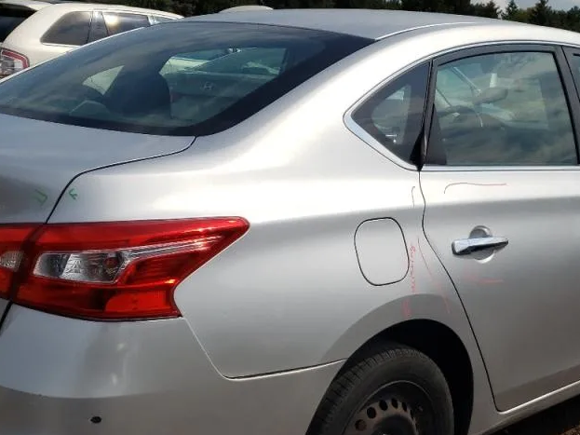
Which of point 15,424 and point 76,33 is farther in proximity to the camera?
point 76,33

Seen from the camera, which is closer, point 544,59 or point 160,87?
point 160,87

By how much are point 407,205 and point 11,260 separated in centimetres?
109

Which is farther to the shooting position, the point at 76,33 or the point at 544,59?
the point at 76,33

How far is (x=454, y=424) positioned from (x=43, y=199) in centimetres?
156

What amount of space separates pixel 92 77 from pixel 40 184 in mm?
1037

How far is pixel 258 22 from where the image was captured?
351cm

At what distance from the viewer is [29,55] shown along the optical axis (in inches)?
395

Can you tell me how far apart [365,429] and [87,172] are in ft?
3.45

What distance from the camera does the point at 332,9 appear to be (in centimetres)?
393

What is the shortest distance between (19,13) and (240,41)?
843 cm

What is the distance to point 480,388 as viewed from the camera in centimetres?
309

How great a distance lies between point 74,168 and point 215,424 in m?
0.68

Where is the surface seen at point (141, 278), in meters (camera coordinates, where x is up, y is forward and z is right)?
(-0.14, 2.22, -0.33)

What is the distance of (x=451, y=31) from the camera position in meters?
3.28

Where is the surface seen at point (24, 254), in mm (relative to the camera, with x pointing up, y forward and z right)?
(-84, 2235, -588)

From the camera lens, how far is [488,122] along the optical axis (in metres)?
3.27

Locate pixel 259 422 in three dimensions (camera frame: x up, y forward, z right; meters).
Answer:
(-0.50, 2.40, -0.07)

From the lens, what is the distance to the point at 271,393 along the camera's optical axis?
2408mm

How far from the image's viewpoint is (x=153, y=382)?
222cm

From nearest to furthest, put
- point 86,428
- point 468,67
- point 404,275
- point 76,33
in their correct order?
1. point 86,428
2. point 404,275
3. point 468,67
4. point 76,33

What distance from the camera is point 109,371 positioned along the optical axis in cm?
218

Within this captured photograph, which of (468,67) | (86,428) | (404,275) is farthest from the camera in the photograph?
(468,67)
